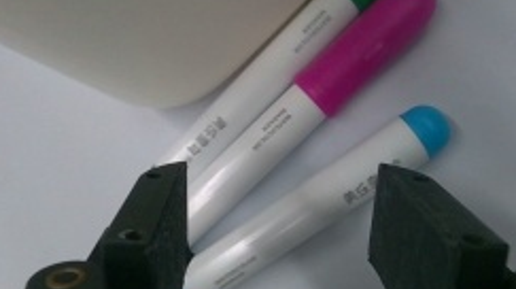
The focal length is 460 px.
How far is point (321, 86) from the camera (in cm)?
13.9
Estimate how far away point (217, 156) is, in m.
0.148
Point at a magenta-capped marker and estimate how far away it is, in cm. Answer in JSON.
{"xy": [387, 28], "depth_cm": 13.5}
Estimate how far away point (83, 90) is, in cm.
18.9
